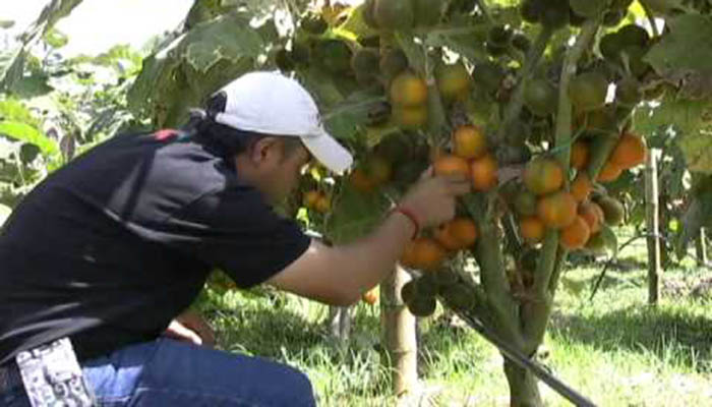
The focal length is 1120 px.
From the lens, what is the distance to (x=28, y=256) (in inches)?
99.7

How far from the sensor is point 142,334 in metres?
2.58

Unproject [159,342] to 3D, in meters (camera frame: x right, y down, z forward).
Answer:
(-0.45, 0.32, 2.58)

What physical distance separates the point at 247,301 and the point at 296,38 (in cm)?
619

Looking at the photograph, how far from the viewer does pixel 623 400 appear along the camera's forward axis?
16.9ft

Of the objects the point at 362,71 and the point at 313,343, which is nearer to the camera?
the point at 362,71

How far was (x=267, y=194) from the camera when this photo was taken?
2.72 meters

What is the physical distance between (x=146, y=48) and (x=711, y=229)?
2.36 meters

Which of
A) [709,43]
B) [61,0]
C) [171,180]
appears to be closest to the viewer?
[709,43]

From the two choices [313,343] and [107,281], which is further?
[313,343]

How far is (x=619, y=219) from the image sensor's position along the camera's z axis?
2658 millimetres

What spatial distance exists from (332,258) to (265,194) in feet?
0.94

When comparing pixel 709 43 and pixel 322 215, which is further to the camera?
pixel 322 215

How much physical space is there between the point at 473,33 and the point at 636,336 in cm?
534

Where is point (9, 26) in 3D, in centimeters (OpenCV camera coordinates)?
(-184, -94, 596)

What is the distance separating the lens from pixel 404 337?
15.2 ft

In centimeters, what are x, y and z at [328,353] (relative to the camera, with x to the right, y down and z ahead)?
(-15, 83, 621)

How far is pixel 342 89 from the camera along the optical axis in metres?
2.71

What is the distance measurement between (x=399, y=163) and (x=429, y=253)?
22 centimetres

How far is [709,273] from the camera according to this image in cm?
1266

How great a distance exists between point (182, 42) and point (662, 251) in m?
9.81

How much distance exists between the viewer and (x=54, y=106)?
24.6 ft

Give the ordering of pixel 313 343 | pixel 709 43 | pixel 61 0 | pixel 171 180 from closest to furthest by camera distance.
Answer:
pixel 709 43 < pixel 171 180 < pixel 61 0 < pixel 313 343
